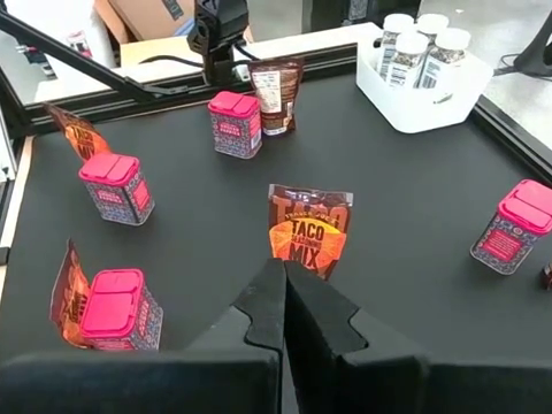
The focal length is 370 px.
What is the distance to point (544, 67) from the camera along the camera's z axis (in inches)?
88.85

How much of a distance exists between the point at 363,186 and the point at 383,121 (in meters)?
0.159

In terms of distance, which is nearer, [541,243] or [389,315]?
[389,315]

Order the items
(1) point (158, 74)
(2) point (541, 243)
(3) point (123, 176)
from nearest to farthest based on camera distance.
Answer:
1. (3) point (123, 176)
2. (2) point (541, 243)
3. (1) point (158, 74)

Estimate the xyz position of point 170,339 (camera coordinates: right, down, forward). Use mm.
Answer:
(-110, 139, 381)

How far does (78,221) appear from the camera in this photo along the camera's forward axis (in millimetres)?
488

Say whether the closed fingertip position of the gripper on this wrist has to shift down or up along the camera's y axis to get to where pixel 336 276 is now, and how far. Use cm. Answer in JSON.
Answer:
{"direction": "down", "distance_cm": 6.1}

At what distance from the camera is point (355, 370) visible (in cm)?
5.2

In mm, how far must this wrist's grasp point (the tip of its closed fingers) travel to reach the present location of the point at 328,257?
283

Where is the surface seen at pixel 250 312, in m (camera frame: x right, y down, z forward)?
(-0.005, 0.020, 0.071)

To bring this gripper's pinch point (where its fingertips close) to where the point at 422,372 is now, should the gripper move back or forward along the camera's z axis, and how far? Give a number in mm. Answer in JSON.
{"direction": "back", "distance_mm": 74}

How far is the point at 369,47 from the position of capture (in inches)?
26.12

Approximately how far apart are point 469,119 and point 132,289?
57.1 centimetres

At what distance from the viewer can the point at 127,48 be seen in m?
2.001

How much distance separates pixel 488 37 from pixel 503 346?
9.403 feet

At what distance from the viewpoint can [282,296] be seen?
7.9cm

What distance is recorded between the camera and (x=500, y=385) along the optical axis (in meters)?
0.036

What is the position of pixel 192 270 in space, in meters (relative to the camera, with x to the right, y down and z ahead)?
(-0.099, 0.076, 0.436)

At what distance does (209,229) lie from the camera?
0.477 m

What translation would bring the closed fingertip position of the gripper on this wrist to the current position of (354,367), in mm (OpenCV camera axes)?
(8, 4, -57)

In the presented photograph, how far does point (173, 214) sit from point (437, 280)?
13.14 inches

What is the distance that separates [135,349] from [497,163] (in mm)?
530

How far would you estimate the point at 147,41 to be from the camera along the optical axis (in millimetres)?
2060

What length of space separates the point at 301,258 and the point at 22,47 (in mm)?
2798

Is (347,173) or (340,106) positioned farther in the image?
(340,106)

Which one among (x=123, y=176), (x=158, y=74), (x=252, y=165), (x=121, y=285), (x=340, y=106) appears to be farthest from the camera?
(x=158, y=74)

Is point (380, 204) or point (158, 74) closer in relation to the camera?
point (380, 204)
